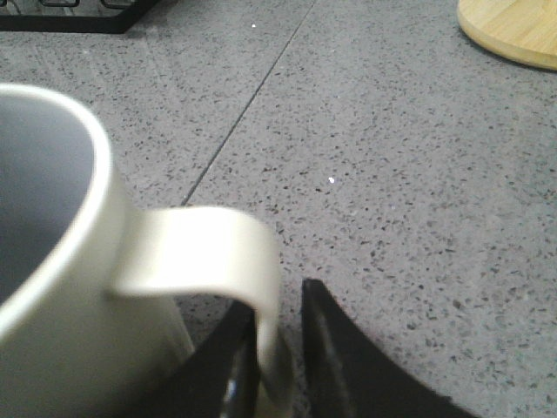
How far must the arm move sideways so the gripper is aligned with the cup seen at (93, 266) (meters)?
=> left: 0.027
